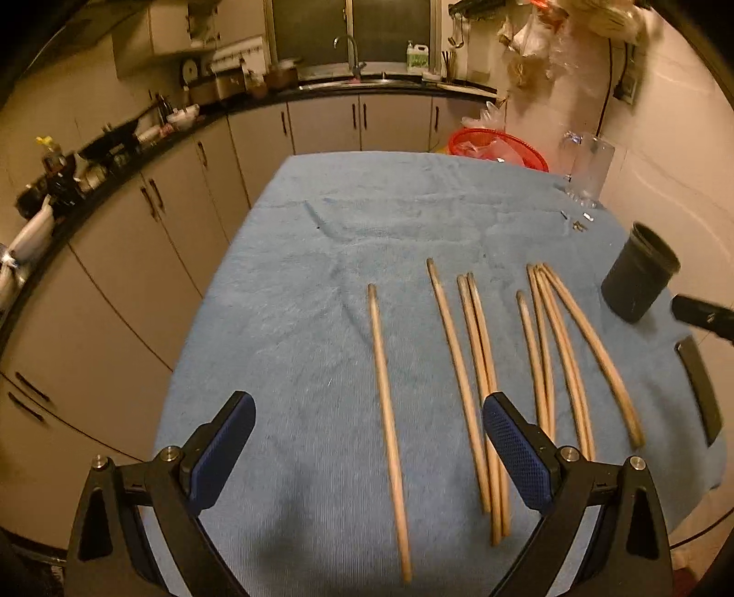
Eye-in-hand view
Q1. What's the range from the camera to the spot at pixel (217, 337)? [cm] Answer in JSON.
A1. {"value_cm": 23.6}

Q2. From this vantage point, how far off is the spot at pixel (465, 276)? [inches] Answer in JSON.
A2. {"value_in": 11.1}

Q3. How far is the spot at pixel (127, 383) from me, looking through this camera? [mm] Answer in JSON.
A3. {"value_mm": 660}

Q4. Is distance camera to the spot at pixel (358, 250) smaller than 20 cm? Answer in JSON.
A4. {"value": false}

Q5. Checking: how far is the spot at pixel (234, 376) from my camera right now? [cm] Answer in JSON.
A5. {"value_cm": 21.3}

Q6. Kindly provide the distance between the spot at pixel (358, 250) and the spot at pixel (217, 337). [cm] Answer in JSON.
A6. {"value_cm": 17.6}

